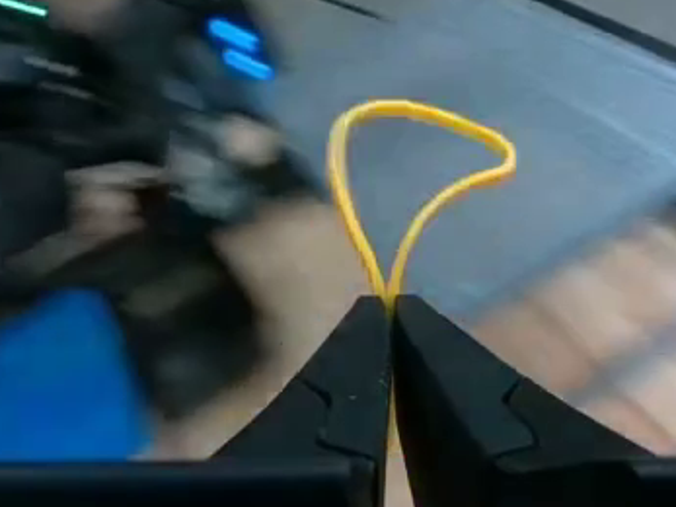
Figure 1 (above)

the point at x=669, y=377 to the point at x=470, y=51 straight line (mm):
265
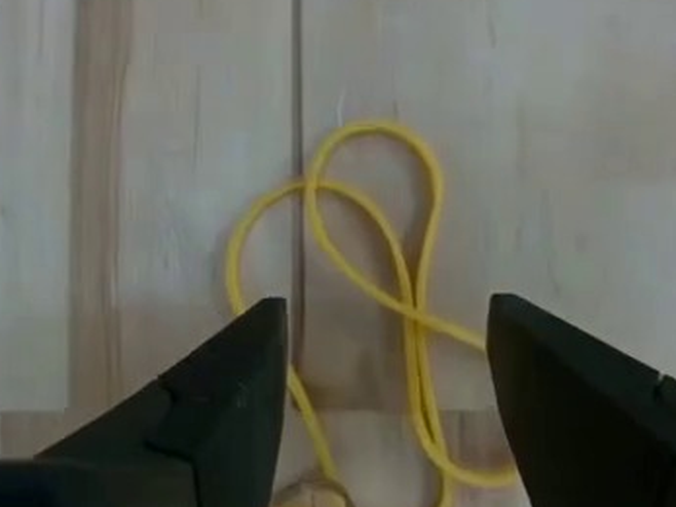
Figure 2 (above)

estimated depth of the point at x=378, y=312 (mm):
134
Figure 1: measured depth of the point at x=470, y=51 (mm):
475
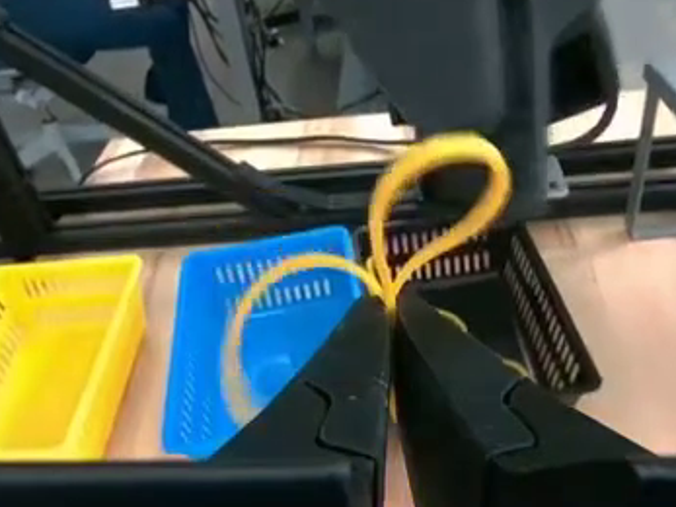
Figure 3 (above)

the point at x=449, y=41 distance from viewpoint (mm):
93
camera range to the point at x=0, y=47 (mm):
420
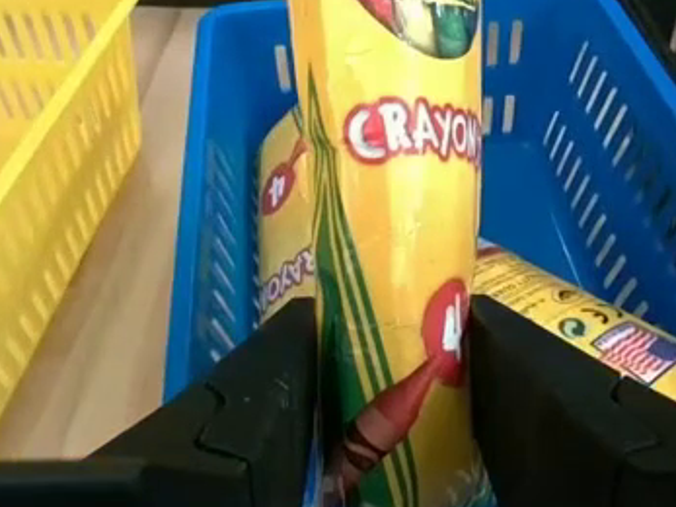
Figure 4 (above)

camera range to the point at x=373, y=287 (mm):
85
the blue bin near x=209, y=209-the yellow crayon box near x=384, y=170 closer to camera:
yellow crayon box
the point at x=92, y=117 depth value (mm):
181
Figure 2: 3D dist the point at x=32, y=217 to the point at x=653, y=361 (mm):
135
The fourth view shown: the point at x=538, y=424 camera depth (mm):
76
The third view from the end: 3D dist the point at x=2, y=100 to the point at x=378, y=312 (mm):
92
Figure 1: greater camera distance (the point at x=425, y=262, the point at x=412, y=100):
point at x=412, y=100
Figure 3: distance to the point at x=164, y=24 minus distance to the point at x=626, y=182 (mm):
1066
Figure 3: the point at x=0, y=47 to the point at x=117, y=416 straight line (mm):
257
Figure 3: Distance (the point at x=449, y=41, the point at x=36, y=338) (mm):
445
